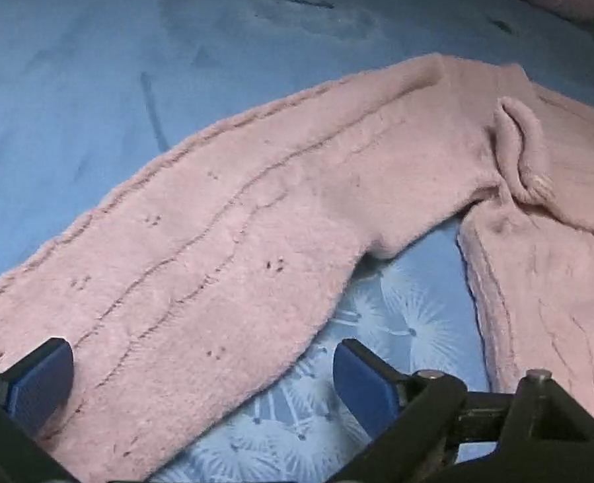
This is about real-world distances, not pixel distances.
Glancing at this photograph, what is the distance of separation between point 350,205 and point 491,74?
285 mm

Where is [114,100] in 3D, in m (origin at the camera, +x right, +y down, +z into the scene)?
(-0.116, -0.093, 0.295)

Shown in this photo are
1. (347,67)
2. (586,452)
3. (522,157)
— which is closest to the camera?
(586,452)

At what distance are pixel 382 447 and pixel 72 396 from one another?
10.9 cm

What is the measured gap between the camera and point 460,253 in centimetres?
26.1

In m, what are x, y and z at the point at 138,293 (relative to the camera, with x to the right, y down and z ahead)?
(-0.059, 0.020, 0.179)

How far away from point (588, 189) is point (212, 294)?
0.31 m

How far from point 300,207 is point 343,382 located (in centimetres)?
11.4

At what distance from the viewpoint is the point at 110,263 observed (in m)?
0.19

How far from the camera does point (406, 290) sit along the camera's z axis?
0.23m

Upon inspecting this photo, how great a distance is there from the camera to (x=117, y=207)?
21.3cm

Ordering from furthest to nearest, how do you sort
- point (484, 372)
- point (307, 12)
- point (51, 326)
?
point (307, 12)
point (484, 372)
point (51, 326)

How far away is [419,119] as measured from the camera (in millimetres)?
346

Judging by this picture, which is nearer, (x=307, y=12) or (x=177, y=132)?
(x=177, y=132)

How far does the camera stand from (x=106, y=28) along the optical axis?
1.197 ft

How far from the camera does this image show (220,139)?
0.27 metres

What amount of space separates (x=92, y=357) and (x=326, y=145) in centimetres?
19.5

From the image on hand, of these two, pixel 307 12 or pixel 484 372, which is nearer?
pixel 484 372

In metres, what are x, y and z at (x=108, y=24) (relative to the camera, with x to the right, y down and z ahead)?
(-0.155, -0.187, 0.370)

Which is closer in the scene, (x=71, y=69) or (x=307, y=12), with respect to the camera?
(x=71, y=69)

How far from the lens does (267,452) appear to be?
0.505 ft

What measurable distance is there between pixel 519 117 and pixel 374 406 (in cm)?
27.7

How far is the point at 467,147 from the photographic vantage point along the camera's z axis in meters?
0.31
